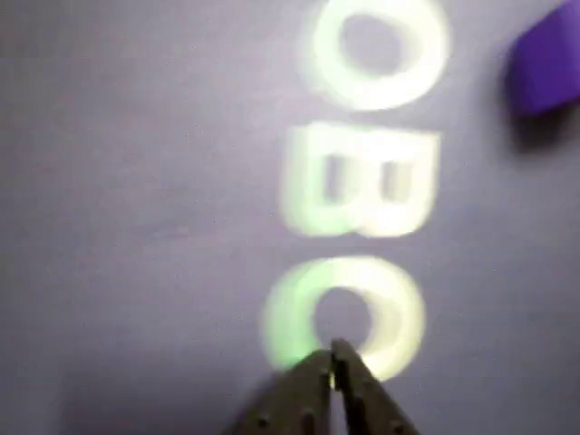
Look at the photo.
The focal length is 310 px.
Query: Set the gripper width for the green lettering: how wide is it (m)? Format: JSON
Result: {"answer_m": 0.039}
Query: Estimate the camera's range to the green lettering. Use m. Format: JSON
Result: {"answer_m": 0.115}
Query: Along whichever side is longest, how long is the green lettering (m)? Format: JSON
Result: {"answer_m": 0.058}
